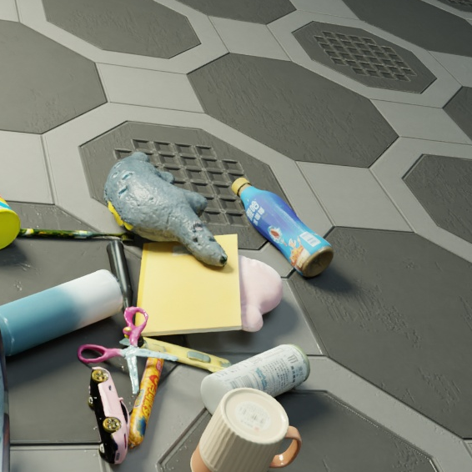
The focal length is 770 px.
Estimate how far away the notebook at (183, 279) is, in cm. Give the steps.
Opposite edges: (138, 285), (240, 285)
Actual span across the line of sight: about 14.5 cm
Apparent span = 240 - 138 = 102 px
Depth = focal length * actual span / apparent span = 770 * 14.5 / 102 = 109.5 cm
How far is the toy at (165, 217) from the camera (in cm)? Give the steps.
Opposite edges: (108, 172), (228, 258)
Actual span across the line of sight: about 22.8 cm
Apparent span = sqrt((228 - 108)^2 + (258 - 172)^2) = 148 px
Depth = focal length * actual span / apparent span = 770 * 22.8 / 148 = 118.6 cm
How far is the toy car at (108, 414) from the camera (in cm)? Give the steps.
Opposite edges: (97, 366), (119, 464)
Actual span across the line of sight: about 11.6 cm
Apparent span = sqrt((119 - 97)^2 + (464 - 366)^2) = 100 px
Depth = focal length * actual span / apparent span = 770 * 11.6 / 100 = 89.3 cm
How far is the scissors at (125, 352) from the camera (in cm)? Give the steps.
Opposite edges: (83, 362), (145, 310)
Actual span across the line of sight: about 10.2 cm
Apparent span = sqrt((145 - 83)^2 + (362 - 310)^2) = 81 px
Depth = focal length * actual span / apparent span = 770 * 10.2 / 81 = 97.0 cm
